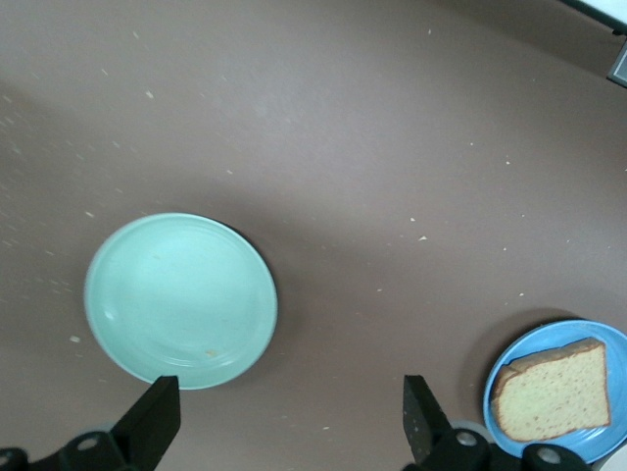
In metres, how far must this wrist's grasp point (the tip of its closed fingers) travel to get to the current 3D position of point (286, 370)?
0.300

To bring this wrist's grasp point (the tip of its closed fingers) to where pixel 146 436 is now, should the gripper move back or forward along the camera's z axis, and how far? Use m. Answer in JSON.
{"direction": "back", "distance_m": 0.043}

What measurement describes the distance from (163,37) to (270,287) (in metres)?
0.272

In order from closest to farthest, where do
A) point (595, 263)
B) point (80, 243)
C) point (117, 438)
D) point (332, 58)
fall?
point (117, 438) → point (332, 58) → point (80, 243) → point (595, 263)

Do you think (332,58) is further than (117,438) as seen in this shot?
Yes

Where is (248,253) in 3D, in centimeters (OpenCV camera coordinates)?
(-7.3, 1.5, 40.4)

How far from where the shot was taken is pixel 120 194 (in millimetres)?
400

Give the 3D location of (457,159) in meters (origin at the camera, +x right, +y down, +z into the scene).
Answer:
(0.151, -0.086, 0.407)

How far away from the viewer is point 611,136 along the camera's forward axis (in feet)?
1.339

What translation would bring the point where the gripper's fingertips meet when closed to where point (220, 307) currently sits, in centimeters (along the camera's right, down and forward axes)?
(-9.7, 1.4, 26.0)

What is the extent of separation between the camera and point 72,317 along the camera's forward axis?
1.395 feet

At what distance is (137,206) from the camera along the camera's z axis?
403 mm

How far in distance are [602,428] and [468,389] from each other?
17.2 cm

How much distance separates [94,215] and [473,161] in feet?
1.348

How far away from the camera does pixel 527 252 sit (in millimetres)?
431

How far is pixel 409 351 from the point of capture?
1.479 ft

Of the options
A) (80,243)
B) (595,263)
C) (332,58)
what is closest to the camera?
(332,58)

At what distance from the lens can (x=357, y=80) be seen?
1.268 ft

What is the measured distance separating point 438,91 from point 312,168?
153 mm

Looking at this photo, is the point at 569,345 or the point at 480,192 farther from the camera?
the point at 569,345

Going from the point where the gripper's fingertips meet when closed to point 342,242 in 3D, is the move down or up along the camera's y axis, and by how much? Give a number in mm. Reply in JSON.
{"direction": "up", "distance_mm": 59}

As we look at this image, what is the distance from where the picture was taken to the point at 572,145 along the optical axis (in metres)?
0.408

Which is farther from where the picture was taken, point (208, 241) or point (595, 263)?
point (595, 263)

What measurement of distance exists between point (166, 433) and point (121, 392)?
14.73 inches

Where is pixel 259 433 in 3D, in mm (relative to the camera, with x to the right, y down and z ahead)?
(-71, 238, 465)

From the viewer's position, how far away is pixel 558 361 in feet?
1.440

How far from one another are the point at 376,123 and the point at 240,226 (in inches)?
7.12
